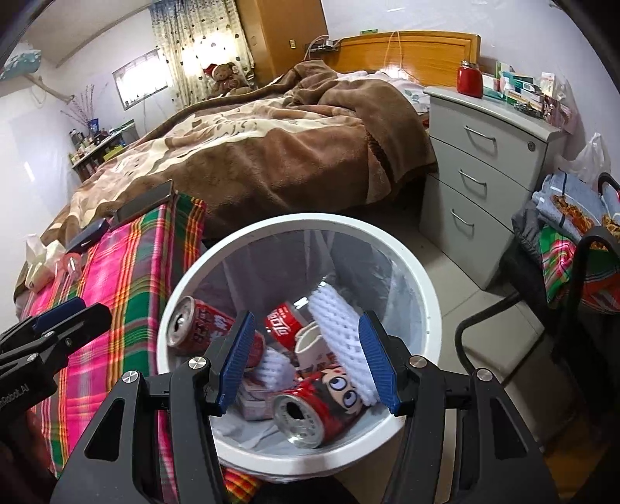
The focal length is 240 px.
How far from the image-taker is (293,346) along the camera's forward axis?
23.5cm

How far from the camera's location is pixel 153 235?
0.312m

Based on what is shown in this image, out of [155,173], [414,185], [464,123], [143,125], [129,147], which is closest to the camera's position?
[464,123]

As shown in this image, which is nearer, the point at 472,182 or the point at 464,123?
the point at 464,123

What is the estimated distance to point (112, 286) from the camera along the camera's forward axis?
0.830ft

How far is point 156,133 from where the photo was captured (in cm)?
121.6

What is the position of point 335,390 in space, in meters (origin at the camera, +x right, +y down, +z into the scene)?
(0.022, 0.093, 0.148)

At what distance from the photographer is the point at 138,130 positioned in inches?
74.74

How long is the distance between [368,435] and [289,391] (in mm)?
63

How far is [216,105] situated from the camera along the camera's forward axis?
1242mm

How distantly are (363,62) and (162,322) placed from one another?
1.655 meters

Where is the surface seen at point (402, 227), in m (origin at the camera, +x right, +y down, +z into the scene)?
(0.411, -0.124, 0.933)

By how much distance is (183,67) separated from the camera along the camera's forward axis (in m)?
1.642

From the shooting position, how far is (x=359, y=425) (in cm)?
13.2

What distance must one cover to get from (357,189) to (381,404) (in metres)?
0.607

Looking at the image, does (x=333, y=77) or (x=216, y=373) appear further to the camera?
(x=333, y=77)

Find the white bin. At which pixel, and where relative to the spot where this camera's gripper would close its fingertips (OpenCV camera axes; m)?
[403,251], offset (0.086, -0.041, 0.067)

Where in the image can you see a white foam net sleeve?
(340, 330)

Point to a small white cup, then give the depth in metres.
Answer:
[313,345], 0.197 metres

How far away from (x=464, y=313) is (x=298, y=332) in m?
0.669
